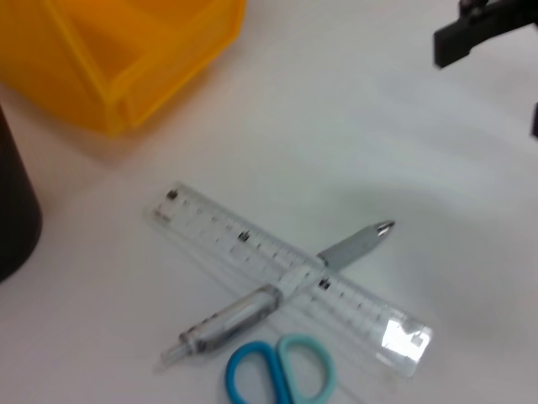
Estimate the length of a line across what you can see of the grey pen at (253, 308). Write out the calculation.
Actual size ≈ 14.9 cm
Endpoints: (161, 362), (391, 229)
Size in pixels = √((391 − 161)² + (362 − 229)²) = 266 px
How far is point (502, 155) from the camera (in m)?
0.354
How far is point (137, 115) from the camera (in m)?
0.285
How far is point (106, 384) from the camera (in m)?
0.234
